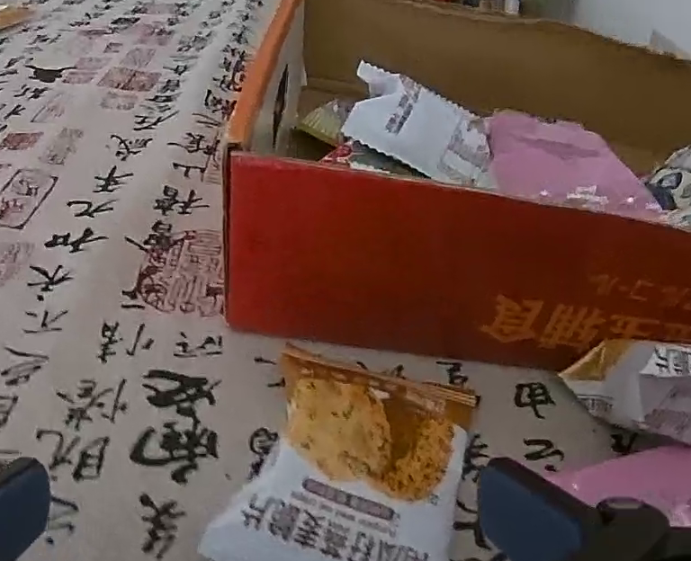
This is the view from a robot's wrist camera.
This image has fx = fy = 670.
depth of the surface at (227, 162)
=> About 19.0 centimeters.
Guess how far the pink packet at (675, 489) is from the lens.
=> About 17.3 centimeters.
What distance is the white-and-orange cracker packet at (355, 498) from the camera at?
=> About 16.9 centimeters.
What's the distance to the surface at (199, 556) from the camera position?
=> About 16.2 centimeters.
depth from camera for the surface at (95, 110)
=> About 35.4 centimeters.
